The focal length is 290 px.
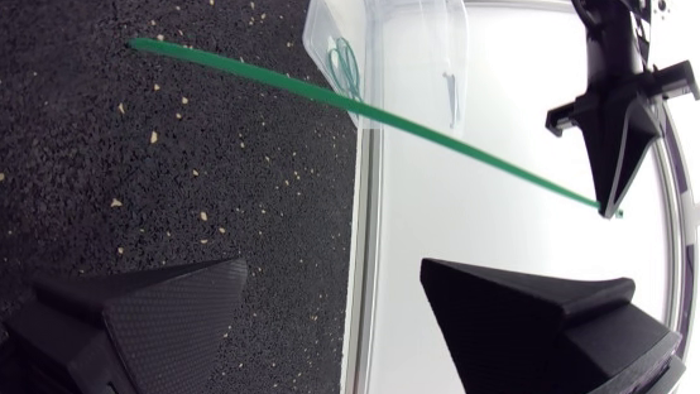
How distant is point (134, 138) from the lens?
11.1 cm

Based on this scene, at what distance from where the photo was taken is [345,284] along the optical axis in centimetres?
42.2

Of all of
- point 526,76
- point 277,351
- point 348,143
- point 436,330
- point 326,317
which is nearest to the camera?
point 277,351

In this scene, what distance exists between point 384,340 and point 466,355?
50.0 cm

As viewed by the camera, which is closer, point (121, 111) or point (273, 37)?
point (121, 111)

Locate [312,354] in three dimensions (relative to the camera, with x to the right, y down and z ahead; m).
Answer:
(-0.042, 0.187, 0.303)

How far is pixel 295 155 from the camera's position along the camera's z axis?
0.280 metres

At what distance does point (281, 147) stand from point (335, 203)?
0.149m

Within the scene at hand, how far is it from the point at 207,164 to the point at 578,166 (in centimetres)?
66.4

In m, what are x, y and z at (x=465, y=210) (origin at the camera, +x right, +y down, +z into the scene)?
(0.228, 0.027, 0.535)

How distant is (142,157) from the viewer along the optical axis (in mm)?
117

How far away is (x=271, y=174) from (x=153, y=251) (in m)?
0.130

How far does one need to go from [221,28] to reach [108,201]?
14.3 cm

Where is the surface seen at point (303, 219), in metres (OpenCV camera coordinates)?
(-0.048, 0.023, 0.296)

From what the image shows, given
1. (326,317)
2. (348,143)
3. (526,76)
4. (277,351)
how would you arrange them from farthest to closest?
(526,76) → (348,143) → (326,317) → (277,351)

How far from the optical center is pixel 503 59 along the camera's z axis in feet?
1.935

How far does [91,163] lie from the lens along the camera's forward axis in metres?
0.088

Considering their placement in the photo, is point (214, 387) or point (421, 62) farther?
point (421, 62)

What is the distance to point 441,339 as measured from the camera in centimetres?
48.0

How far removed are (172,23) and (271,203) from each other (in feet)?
0.534

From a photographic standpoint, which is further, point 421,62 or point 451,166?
point 421,62

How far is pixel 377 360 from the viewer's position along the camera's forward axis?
0.502 metres

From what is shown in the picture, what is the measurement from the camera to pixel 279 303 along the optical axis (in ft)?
0.803
